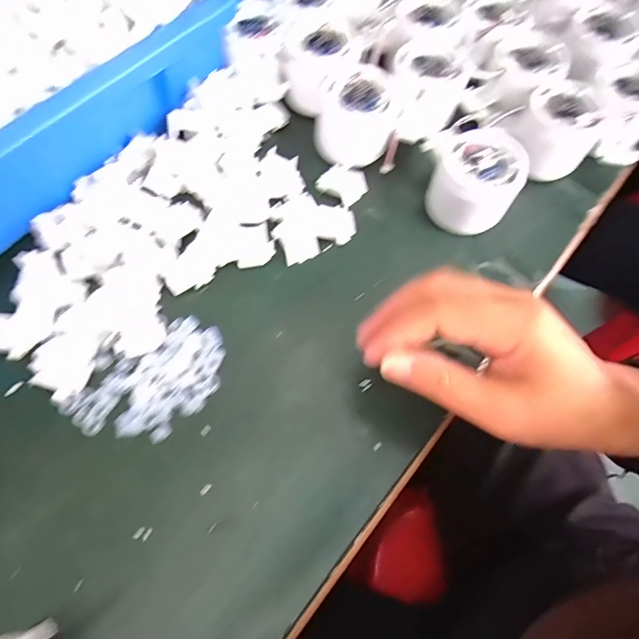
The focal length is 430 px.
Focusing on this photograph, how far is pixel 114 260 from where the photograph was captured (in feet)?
1.008

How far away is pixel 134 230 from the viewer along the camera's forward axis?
0.320 m

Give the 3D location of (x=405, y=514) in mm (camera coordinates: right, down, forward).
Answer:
(101, 231, 508)

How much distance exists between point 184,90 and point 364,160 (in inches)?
5.78

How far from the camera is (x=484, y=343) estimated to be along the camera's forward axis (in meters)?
0.206

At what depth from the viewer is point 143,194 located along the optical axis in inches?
12.75

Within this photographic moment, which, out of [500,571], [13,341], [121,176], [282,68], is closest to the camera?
[13,341]

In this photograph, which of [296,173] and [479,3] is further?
[479,3]

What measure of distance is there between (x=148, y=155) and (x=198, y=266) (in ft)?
0.308

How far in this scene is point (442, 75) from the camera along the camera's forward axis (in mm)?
340

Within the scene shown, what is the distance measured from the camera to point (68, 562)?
0.788 feet

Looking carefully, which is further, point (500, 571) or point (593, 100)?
point (500, 571)

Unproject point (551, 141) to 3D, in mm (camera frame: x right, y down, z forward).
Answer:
(175, -135, 325)

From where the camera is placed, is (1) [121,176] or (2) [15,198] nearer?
(2) [15,198]

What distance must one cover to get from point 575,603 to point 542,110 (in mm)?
351

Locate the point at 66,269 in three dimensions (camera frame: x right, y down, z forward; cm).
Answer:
(-17.8, -3.5, 30.2)

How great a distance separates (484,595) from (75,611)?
1.343 feet

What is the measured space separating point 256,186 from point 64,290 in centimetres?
15.5

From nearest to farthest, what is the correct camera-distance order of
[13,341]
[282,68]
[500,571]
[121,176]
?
[13,341], [121,176], [282,68], [500,571]

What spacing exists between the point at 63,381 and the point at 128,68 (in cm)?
21.3

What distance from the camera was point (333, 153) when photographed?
1.140 feet

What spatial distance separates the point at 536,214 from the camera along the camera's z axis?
1.111 ft

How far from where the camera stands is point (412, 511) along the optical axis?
0.509m
